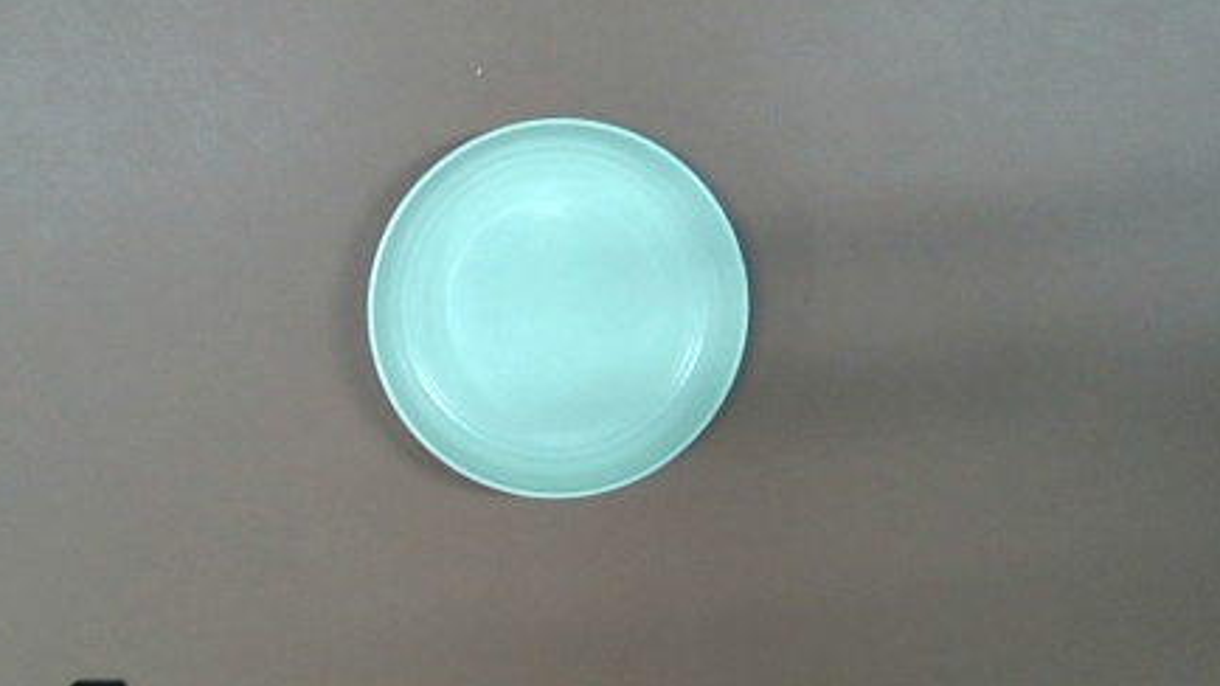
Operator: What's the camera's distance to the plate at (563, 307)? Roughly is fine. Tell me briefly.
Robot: The camera sees the plate at (563, 307) at a depth of 21 in.
